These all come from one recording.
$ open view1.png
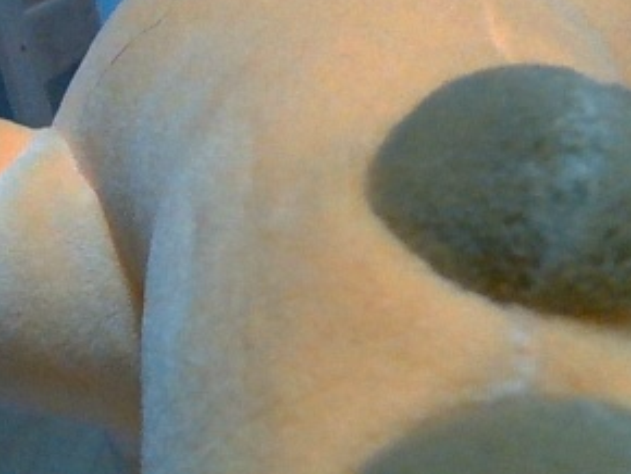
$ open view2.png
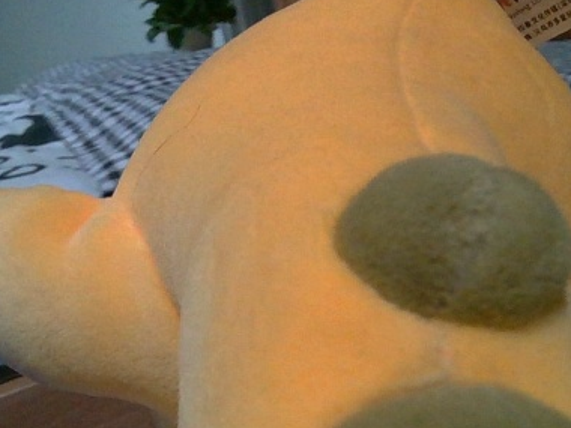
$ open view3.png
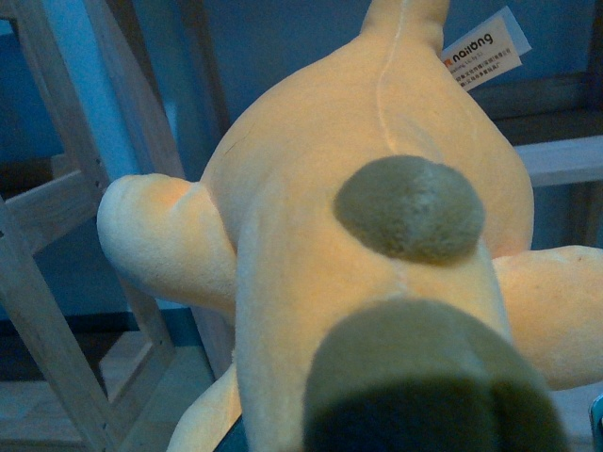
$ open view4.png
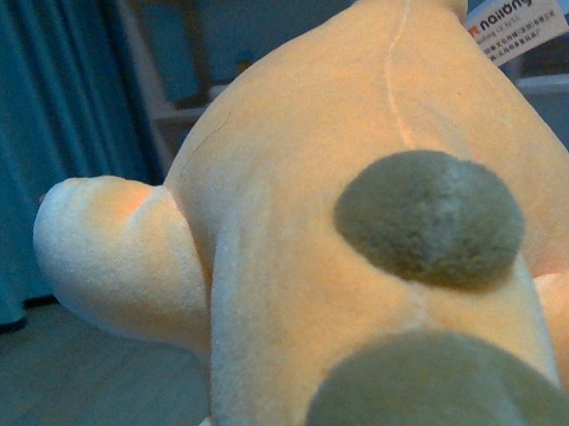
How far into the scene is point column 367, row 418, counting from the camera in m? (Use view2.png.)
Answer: Looks like 0.065 m.
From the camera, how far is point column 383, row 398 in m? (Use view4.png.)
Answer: Depth: 0.061 m.
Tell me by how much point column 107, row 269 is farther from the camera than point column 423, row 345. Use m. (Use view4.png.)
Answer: 0.049 m, approximately.
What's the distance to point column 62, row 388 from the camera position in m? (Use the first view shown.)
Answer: About 0.114 m from the camera.
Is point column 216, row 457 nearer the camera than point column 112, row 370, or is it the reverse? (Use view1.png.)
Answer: That's point column 216, row 457.
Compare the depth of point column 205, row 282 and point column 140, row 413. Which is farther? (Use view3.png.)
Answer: Point column 140, row 413.
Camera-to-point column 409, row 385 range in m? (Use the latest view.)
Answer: Depth: 0.061 m.
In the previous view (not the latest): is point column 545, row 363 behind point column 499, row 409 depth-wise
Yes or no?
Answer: yes
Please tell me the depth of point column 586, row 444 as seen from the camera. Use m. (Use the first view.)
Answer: Its depth is about 0.064 m.
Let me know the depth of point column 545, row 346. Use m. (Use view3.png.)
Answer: Point column 545, row 346 sits about 0.104 m away.
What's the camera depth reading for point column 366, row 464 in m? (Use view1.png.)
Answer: 0.068 m or so.
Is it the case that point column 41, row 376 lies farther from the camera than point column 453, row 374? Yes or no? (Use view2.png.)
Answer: yes
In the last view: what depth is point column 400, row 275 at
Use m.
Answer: Depth: 0.069 m.
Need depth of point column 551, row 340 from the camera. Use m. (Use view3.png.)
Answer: That's 0.104 m.
